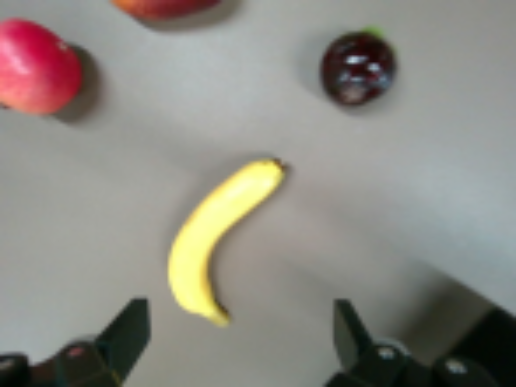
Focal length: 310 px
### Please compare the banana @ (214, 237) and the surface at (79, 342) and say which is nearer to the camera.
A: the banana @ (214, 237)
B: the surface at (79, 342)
B

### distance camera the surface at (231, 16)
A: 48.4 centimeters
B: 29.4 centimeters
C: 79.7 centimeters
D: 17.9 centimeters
B

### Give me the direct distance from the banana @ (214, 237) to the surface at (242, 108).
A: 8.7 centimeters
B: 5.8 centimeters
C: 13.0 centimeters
C

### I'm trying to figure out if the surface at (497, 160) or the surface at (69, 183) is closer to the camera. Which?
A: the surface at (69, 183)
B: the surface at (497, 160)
B

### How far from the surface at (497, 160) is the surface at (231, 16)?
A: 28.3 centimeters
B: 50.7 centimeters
A

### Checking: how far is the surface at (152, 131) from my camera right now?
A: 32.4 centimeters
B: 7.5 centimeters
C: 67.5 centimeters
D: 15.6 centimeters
A

